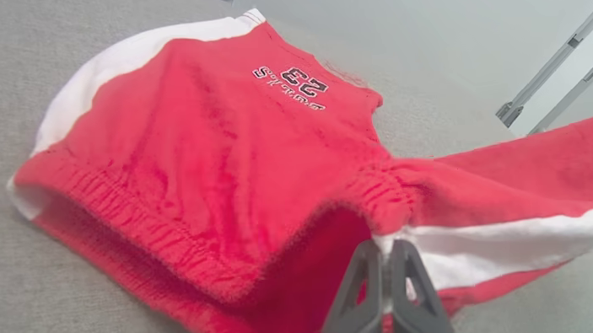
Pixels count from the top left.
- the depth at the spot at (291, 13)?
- The camera is separated from the spot at (291, 13) by 81.7 centimeters.
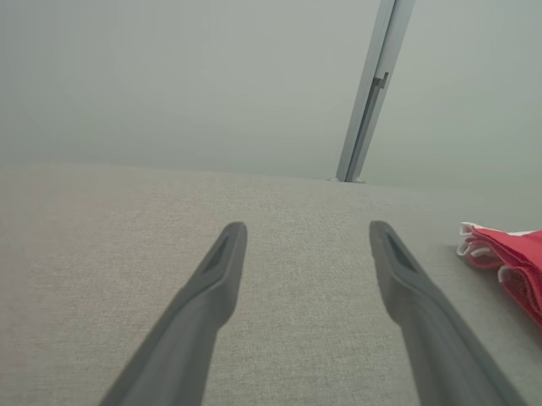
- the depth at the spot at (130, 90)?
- The camera is separated from the spot at (130, 90) by 59.8 centimeters.
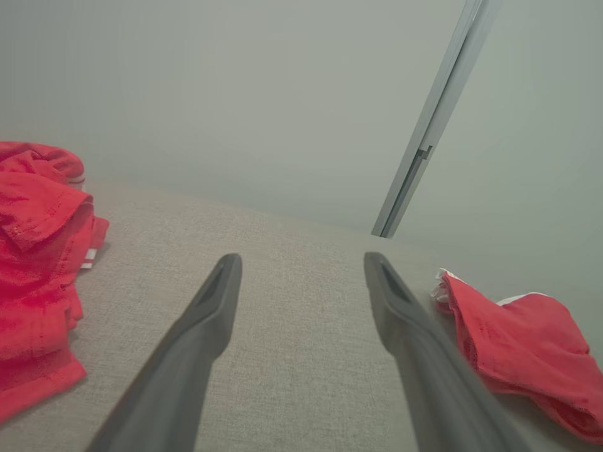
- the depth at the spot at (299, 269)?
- The camera is separated from the spot at (299, 269) by 34.0 centimeters.
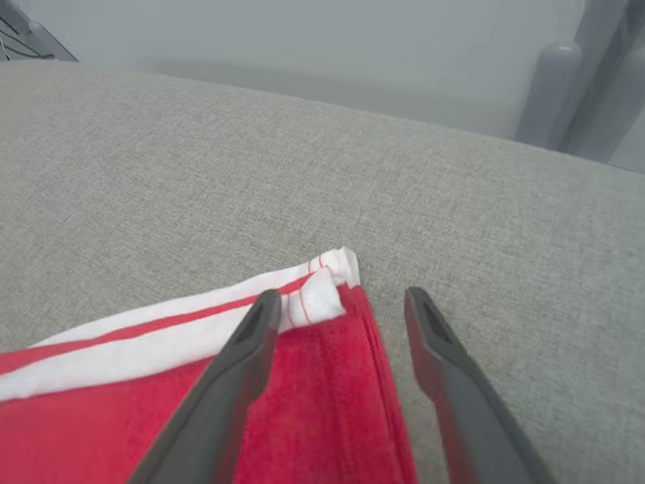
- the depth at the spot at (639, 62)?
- The camera is separated from the spot at (639, 62) by 28.2 centimeters.
